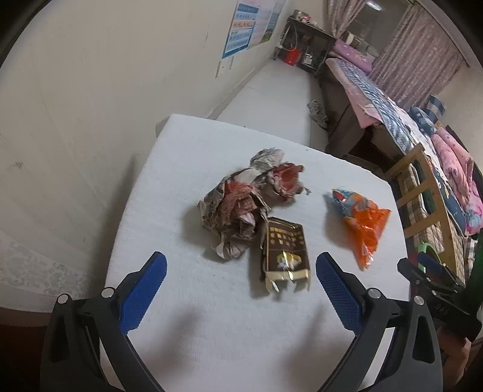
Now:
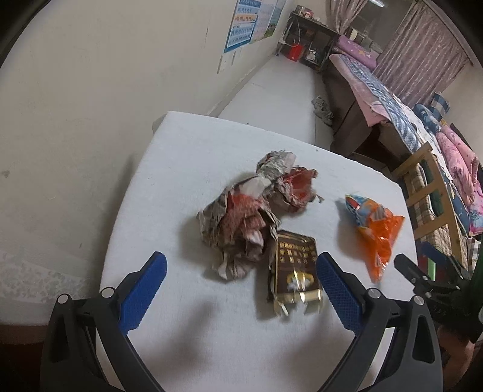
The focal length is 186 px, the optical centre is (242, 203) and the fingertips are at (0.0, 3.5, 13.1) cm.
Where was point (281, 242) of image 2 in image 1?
[271, 227]
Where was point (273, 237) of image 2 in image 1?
[263, 218]
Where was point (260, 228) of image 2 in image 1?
[252, 210]
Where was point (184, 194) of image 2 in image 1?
[187, 186]
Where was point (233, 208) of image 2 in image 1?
[229, 194]
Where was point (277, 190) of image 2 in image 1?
[268, 182]
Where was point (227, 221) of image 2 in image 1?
[224, 204]
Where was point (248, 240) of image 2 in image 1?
[241, 220]
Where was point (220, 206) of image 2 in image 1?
[218, 193]
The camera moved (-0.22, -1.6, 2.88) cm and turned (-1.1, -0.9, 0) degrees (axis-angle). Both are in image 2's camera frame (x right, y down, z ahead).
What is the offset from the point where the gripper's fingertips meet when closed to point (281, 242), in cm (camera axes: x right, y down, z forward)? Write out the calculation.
Same point in image 1: (271, 227)
Lens distortion: small
With the camera's turn undone = (271, 227) rotated by (1.1, 0.9, 0) degrees = (274, 223)
Shift in y = 223 - 242 = -19 px
Pixels from centre = 223 - 203 = 20 px
Depth = (focal length · move down - pixels from centre · move ahead) / shift = (186 · (-1.6) - 20 · 2.88) / (-19) = (-297.6 - 57.6) / (-19) = -355.2 / (-19) = 18.7 cm
Right of the camera ≈ 4.1 cm
Down from the camera ≈ 4.0 cm
From the fingertips = (right, down, depth) - fingertips = (4.1, 4.0, 18.7) - (0.0, 3.5, 13.1) = (4.1, 0.5, 5.6) cm
If I closed now, would that point be between the fingertips? no
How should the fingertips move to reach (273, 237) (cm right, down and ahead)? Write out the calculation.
Same point in image 1: (263, 218)
Lens distortion: small
With the camera's turn undone = (263, 218) rotated by (1.1, 0.9, 0) degrees = (266, 214)
Shift in y = 214 - 237 = -23 px
Pixels from centre = 214 - 203 = 11 px
Depth = (focal length · move down - pixels from centre · move ahead) / shift = (186 · (-1.6) - 11 · 2.88) / (-23) = (-297.6 - 31.68) / (-23) = -329.28 / (-23) = 14.3 cm
Right of the camera = (x - centre x) · depth / focal length = (273 - 242) · 14.3 / 186 = 2.4 cm
Down from the camera = (y - centre y) · depth / focal length = (237 - 203) · 14.3 / 186 = 2.6 cm
From the fingertips = (right, down, depth) - fingertips = (2.4, 2.6, 14.3) - (0.0, 3.5, 13.1) = (2.4, -0.9, 1.2) cm
If I closed now, would that point be between the fingertips? maybe
